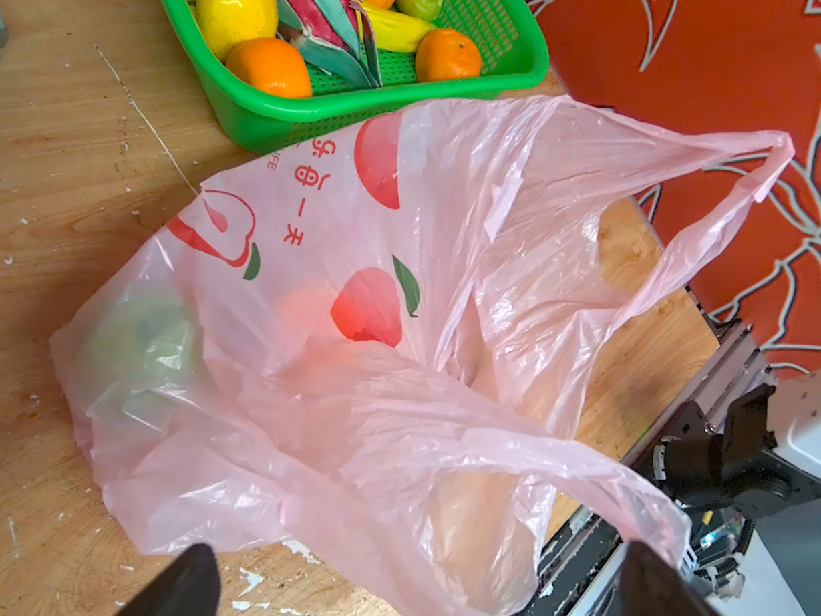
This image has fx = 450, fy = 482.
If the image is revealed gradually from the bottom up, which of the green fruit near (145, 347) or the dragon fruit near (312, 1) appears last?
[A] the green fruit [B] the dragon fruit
[B]
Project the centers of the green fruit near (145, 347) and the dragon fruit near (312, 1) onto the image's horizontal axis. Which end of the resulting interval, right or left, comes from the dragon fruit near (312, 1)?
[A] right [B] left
[A]
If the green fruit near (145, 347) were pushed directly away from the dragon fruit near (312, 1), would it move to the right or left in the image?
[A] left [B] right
[A]
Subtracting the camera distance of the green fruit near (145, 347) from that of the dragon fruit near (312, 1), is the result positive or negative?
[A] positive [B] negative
[A]
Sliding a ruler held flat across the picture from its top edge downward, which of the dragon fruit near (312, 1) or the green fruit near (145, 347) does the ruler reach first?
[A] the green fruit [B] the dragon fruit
[B]
